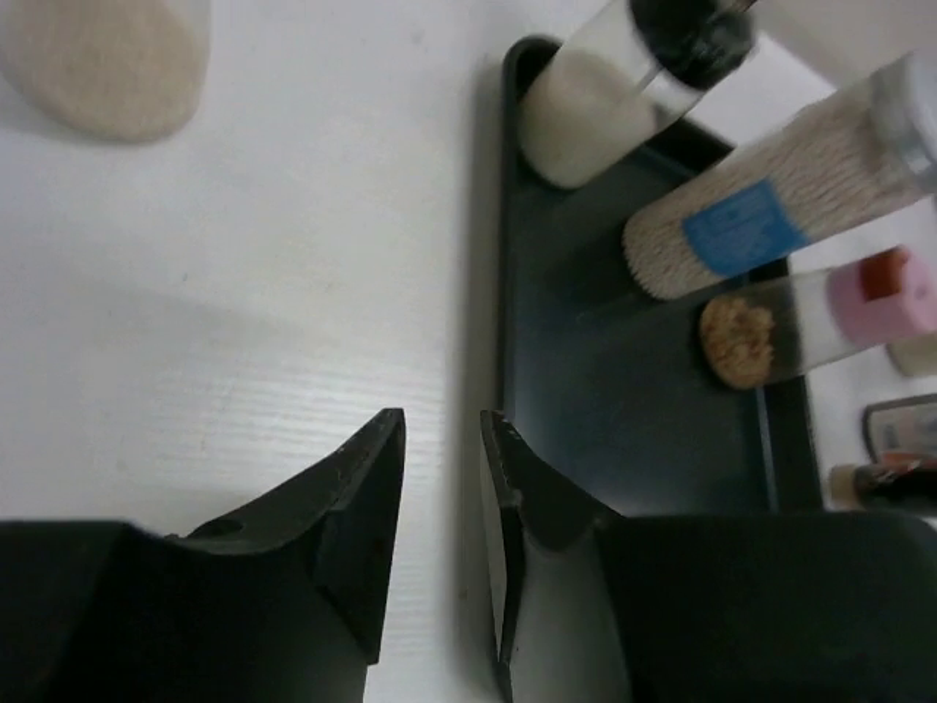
How far sideways must you move the gripper to be aligned with the silver lid at (905, 84) (centimetres)? Roughly is fine. Answer in JSON. Positive means left. -> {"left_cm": -18}
Does the black tray at (612, 394) lie left or right of the jaws? Answer in JSON. -> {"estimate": "right"}
how much further does the gripper need to advance to be level with the black tray at (612, 394)
Give it in centimetres. Roughly is fine. Answer in JSON. -> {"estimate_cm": 10}
How far forward until the jaws are level with the silver lid at (905, 84) (centimetres)? Roughly is fine. Answer in JSON. -> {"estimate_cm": 14}
